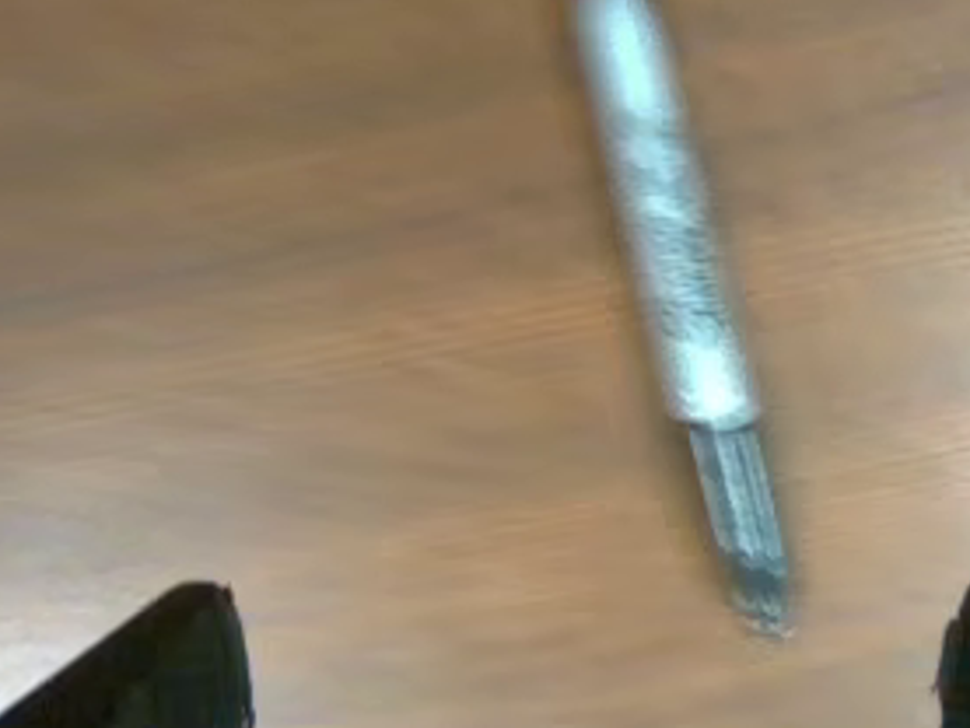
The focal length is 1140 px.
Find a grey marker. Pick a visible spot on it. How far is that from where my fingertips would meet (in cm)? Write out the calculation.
Where the fingertips would meet: pixel (596, 639), depth ≈ 9.5 cm
Grey marker: pixel (618, 22), depth ≈ 21.1 cm
Ahead = object depth - fingertip depth = 21.1 - 9.5 = 11.6 cm
Right of the fingertips ≈ 0.3 cm
Down from the fingertips ≈ -7.3 cm
Distance = sqrt(ahead^2 + right^2 + down^2) = sqrt(11.6^2 + 0.3^2 + (-7.3)^2) = 13.7 cm
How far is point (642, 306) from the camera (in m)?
0.224
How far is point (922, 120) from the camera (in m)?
0.222
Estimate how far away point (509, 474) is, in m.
0.229
